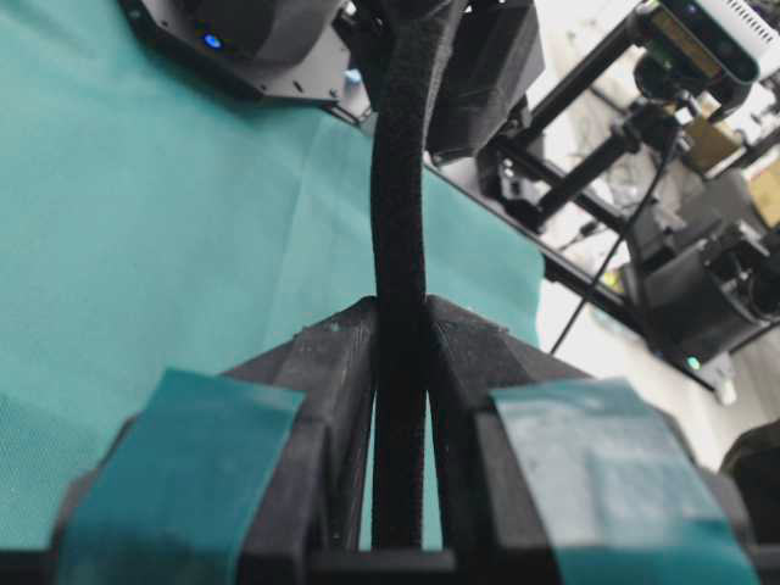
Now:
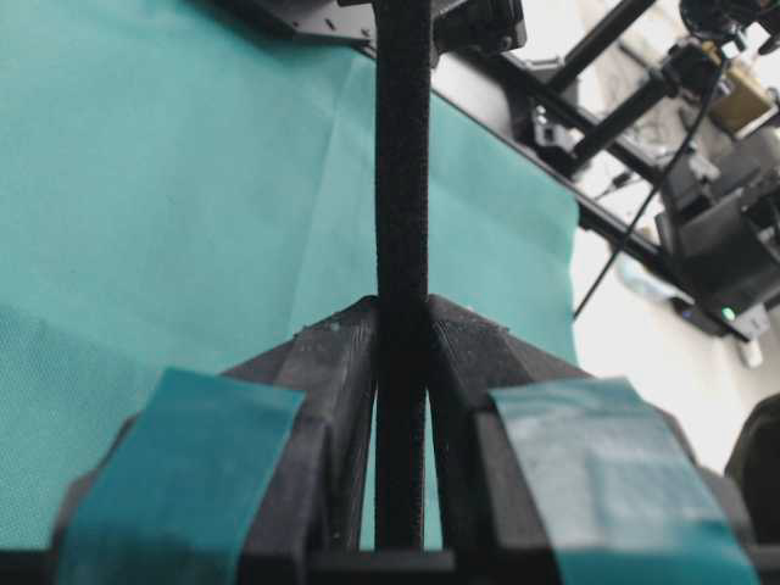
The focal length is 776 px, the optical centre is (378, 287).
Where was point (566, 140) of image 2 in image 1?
[531, 193]
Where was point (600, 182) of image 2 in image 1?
[565, 233]
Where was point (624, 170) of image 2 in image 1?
[591, 219]
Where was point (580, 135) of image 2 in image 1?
[546, 188]
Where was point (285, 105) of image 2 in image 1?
[253, 167]
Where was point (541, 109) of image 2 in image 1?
[508, 162]
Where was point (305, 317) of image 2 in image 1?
hidden
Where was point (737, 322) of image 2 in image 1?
[702, 371]
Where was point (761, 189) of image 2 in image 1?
[722, 244]
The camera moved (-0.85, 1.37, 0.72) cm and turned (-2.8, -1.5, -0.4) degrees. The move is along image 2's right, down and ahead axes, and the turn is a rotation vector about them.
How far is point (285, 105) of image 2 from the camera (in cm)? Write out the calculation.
Same point in image 1: (253, 167)
Lens distortion: small
Corrected for the turn = (253, 167) rotated by (2.8, 1.5, 0.4) degrees = (274, 128)
Shift in y = 128 - 105 = 23 px
Pixels from centre = 128 - 287 = -159 px
Depth = (focal length * move down - pixels from centre * move ahead) / shift = (776 * 1.37 - (-159) * 0.72) / 23 = (1063.12 - (-114.48)) / 23 = 1177.6 / 23 = 51.2 cm
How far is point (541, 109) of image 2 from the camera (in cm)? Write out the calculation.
Same point in image 1: (508, 162)
Lens distortion: small
Corrected for the turn = (508, 162) rotated by (2.8, 1.5, 0.4) degrees = (531, 123)
Shift in y = 123 - 109 = 14 px
Pixels from centre = 123 - 287 = -164 px
Depth = (focal length * move down - pixels from centre * move ahead) / shift = (776 * 1.37 - (-164) * 0.72) / 14 = (1063.12 - (-118.08)) / 14 = 1181.2 / 14 = 84.4 cm
